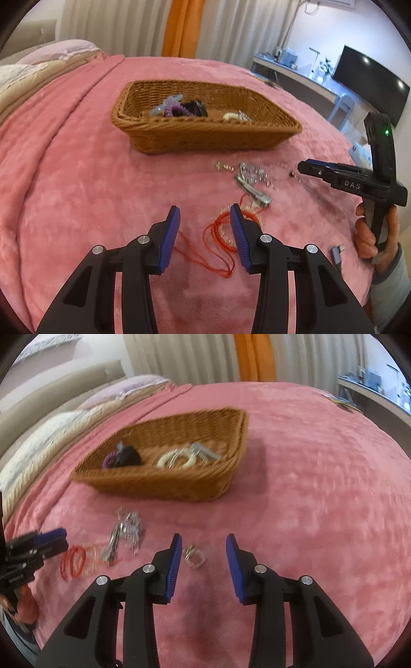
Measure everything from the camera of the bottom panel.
Input: Which is at less depth: the spot at (203,384) or the spot at (117,572)?
Output: spot at (117,572)
Input: Distance of the spot at (161,389) relative to the silver clip at (113,545)? Report lengths in mm.
Output: 1282
Input: The silver clip at (113,545) — depth? Report lengths in mm.
Output: 155
Input: Say the depth of the spot at (180,508). Report lengths in mm.
Output: 183
